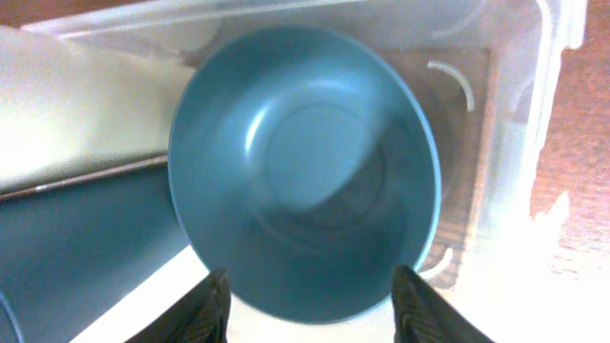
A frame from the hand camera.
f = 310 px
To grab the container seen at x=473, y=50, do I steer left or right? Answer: Right, no doubt.
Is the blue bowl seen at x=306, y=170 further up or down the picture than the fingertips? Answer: In the picture, the blue bowl seen at x=306, y=170 appears further up.
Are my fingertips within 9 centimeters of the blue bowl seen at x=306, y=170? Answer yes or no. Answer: no
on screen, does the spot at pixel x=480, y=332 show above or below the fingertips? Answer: In the picture, the spot at pixel x=480, y=332 is below the fingertips.
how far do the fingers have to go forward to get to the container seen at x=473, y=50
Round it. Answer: Approximately 12 centimeters.
